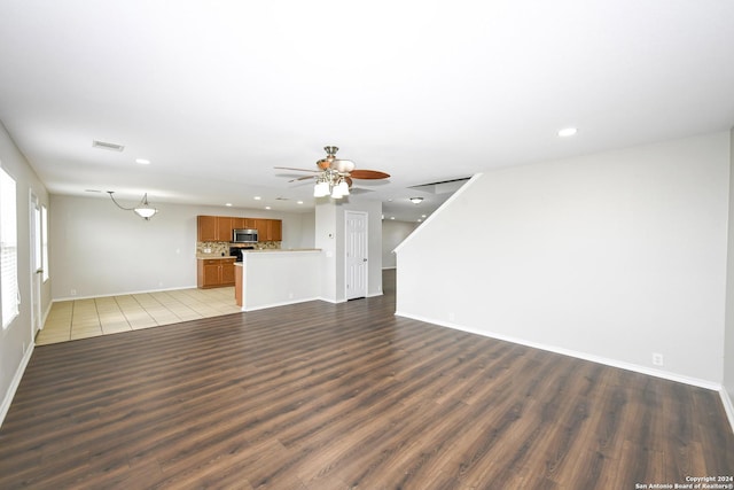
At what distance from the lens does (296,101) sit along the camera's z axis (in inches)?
86.4

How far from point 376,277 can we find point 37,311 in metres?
6.05

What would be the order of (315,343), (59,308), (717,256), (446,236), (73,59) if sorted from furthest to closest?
(59,308)
(446,236)
(315,343)
(717,256)
(73,59)

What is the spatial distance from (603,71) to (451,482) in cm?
256

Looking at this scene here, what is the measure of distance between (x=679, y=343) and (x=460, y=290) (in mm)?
2402

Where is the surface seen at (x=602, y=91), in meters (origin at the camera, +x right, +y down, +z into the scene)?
(1.56, -1.02, 2.03)

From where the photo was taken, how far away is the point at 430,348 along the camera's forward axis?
3.96m

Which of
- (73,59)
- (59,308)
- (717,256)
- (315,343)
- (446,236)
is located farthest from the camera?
(59,308)

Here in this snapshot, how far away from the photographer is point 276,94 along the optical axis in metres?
2.10

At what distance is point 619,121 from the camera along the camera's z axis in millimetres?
2535

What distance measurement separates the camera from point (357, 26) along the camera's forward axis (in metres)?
1.44

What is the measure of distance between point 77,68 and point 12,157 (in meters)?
2.13

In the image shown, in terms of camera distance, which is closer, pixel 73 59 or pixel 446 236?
pixel 73 59

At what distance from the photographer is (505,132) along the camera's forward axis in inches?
111

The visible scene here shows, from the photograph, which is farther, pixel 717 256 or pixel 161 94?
pixel 717 256

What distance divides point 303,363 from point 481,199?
328cm

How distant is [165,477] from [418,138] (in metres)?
3.17

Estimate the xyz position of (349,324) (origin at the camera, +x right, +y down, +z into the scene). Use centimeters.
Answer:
(-30, 132, 509)

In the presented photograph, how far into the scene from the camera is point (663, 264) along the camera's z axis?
311cm

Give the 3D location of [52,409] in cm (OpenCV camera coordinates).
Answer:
(-261, 136, 253)

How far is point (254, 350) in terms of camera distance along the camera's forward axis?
3.89 m

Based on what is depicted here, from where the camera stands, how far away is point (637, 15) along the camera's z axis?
1.35 metres
